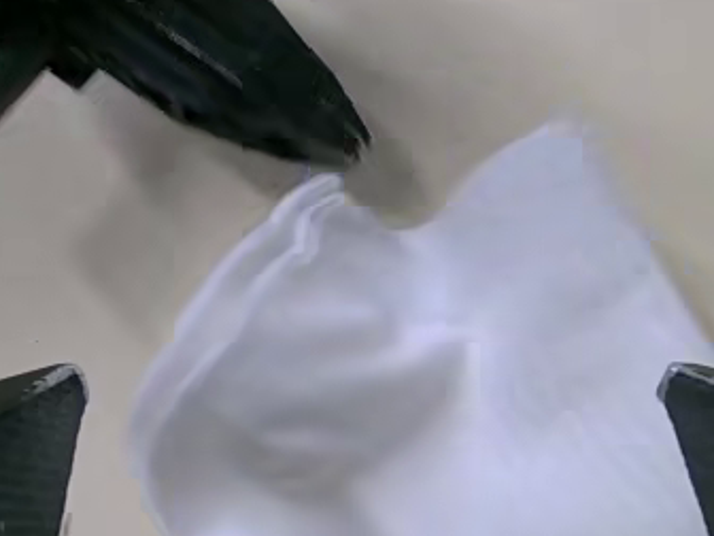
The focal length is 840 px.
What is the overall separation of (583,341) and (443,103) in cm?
8.0

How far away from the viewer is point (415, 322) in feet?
0.572

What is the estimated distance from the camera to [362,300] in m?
0.174

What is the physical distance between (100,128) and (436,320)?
15.0cm

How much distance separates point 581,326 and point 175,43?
0.103 m

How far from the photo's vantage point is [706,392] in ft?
0.311

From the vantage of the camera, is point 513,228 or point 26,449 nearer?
point 26,449

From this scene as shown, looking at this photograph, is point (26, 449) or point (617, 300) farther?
point (617, 300)

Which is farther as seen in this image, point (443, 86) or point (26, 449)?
point (443, 86)

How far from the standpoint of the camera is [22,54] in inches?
7.79

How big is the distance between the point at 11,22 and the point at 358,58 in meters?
0.095

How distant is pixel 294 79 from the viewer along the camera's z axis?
0.178 metres

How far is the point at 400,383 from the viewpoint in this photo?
0.168 meters

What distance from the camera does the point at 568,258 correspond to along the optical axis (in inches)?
7.03

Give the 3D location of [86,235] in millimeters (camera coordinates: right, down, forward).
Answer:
(-82, -10, 246)

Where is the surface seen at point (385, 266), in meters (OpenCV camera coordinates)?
(0.006, 0.000, 0.180)

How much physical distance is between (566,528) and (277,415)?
58 millimetres

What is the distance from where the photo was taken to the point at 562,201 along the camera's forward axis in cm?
18.7

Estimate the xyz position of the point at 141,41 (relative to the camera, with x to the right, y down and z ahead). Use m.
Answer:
(-0.047, -0.049, 0.178)

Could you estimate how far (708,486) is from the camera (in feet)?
0.308

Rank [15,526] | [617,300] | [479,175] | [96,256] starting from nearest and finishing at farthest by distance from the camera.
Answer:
[15,526], [617,300], [479,175], [96,256]

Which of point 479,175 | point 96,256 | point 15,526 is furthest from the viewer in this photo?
point 96,256
